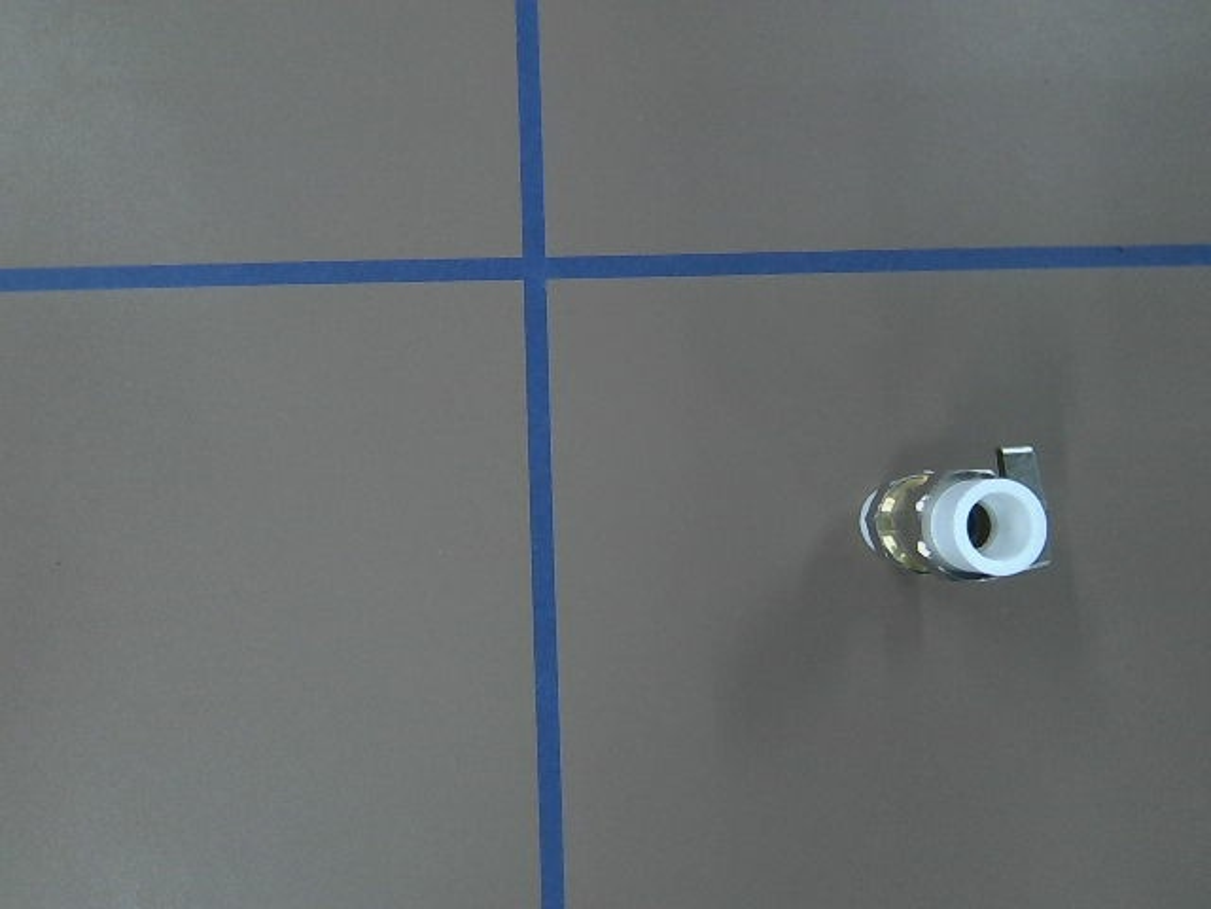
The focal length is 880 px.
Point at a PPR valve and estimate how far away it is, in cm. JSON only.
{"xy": [960, 525], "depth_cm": 30.4}
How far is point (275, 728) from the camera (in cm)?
38.4
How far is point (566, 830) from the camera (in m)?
0.388
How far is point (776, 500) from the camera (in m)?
0.397
